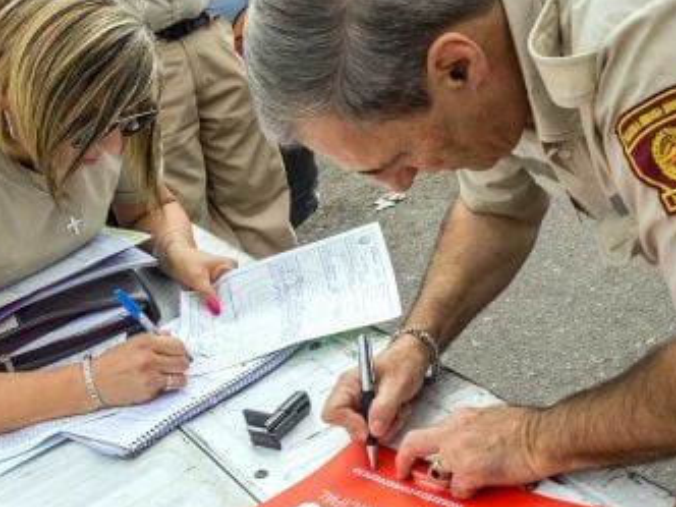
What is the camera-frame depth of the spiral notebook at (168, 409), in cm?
168.0
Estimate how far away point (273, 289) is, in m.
1.920
